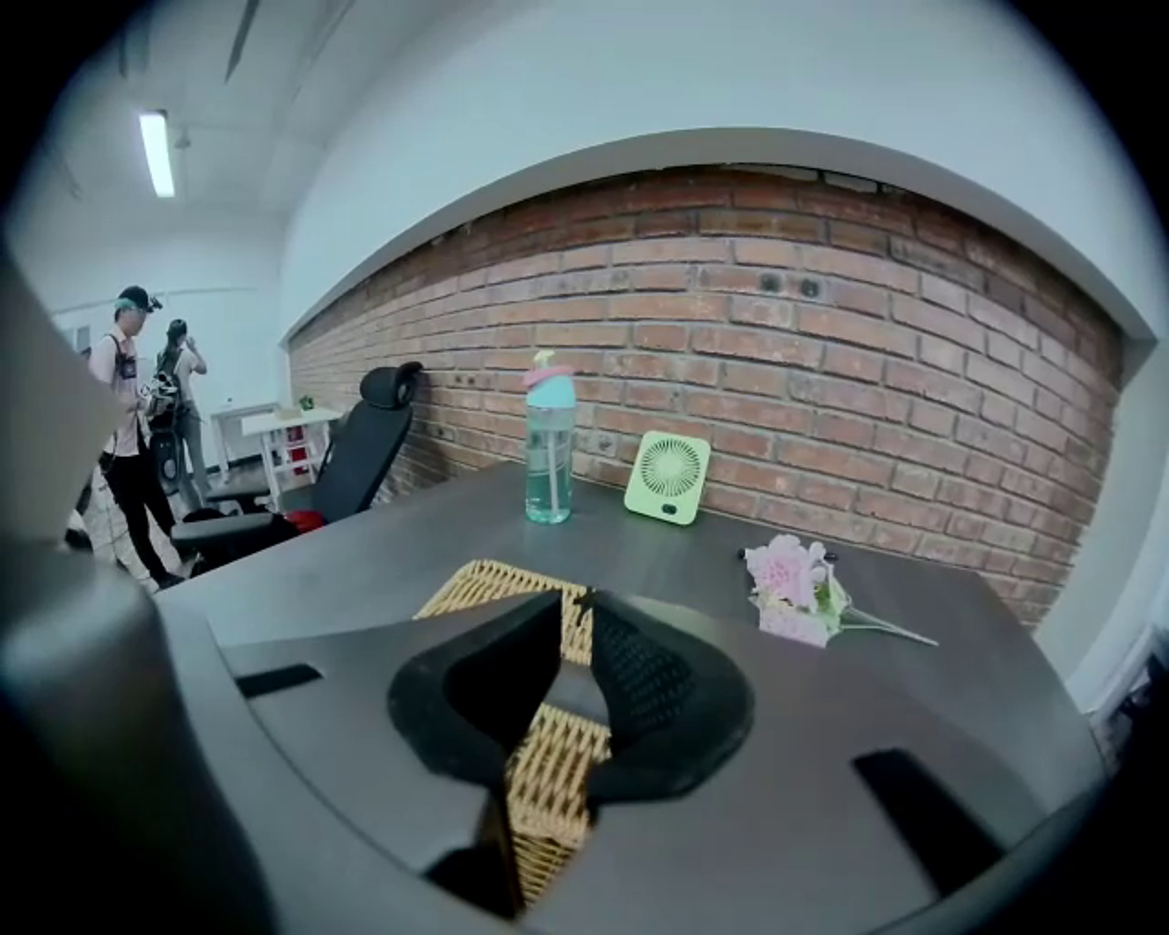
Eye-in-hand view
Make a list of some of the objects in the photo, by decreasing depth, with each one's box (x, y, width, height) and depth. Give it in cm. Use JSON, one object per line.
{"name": "green portable fan", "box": [625, 431, 86, 95], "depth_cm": 49.9}
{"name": "clear water bottle", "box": [524, 351, 51, 173], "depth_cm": 39.2}
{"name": "pink artificial flower", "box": [745, 535, 71, 75], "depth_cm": 26.2}

